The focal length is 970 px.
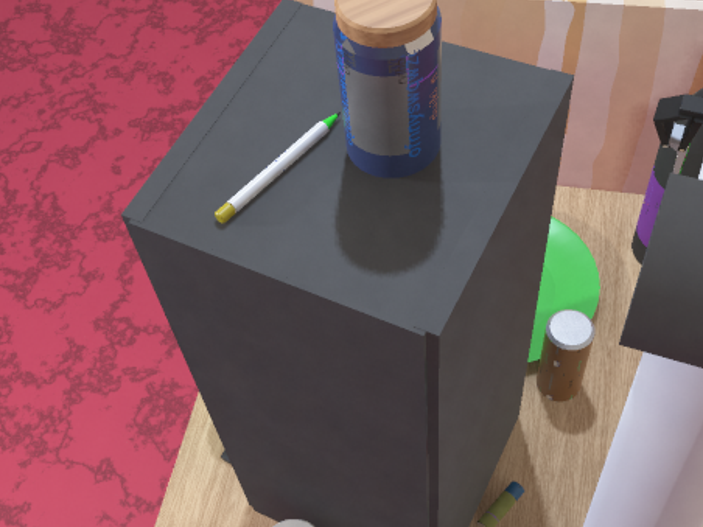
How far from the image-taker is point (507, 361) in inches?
36.20

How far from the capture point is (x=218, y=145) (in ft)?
2.31

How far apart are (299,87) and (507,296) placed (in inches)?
9.27

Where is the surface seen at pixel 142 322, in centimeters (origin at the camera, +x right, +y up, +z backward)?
(-45.4, -12.8, -207.2)

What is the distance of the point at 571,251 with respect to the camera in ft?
4.22

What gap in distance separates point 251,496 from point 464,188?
1.839 ft

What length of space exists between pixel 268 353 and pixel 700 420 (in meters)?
0.32

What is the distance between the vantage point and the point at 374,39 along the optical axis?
22.46 inches

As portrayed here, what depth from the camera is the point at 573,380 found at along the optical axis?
1.14m

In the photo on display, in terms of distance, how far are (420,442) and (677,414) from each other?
0.758ft

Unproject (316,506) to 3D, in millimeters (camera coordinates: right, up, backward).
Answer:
(-36, -252, -995)

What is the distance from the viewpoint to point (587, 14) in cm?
138.5

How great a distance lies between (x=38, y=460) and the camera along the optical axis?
6.232ft

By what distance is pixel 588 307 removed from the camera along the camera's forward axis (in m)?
1.23

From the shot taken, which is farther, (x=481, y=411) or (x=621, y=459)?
(x=481, y=411)
